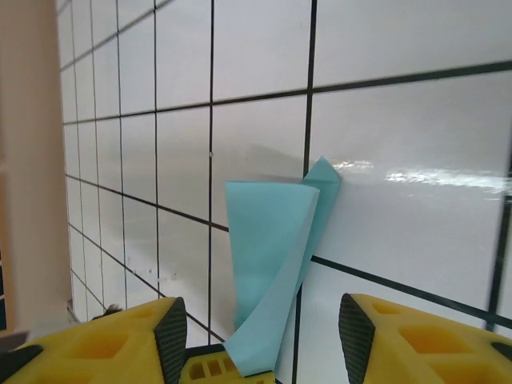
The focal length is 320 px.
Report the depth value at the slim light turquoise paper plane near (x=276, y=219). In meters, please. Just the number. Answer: 0.202
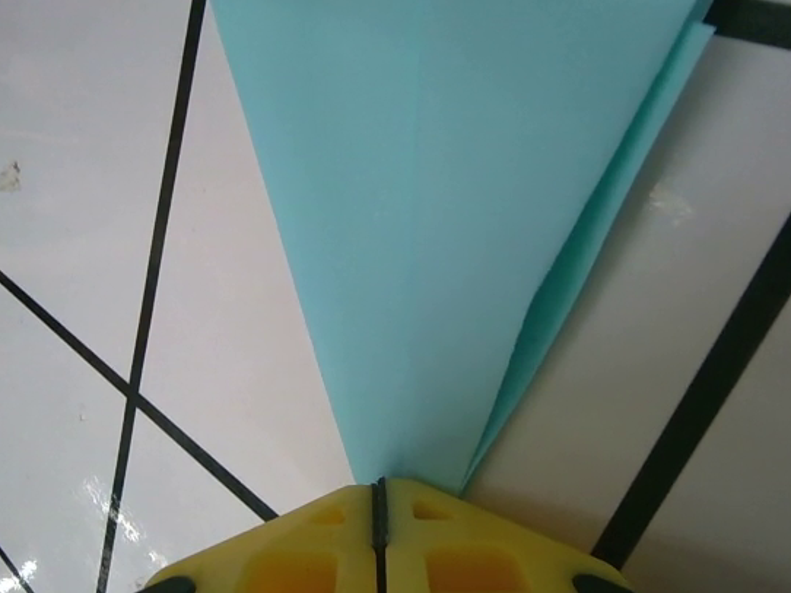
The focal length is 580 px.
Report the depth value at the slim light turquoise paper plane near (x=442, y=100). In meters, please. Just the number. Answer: 0.077
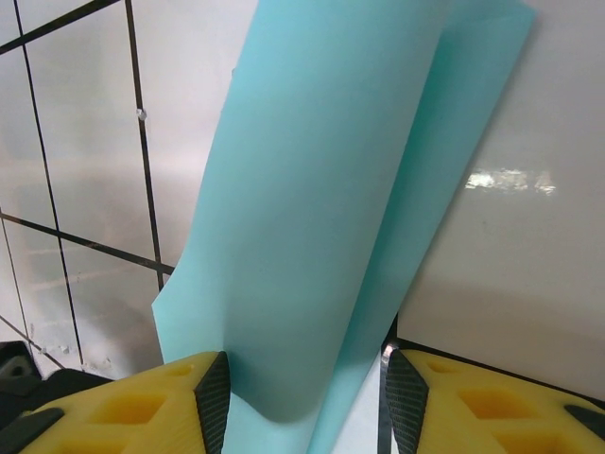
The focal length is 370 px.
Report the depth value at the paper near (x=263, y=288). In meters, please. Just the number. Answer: 0.090
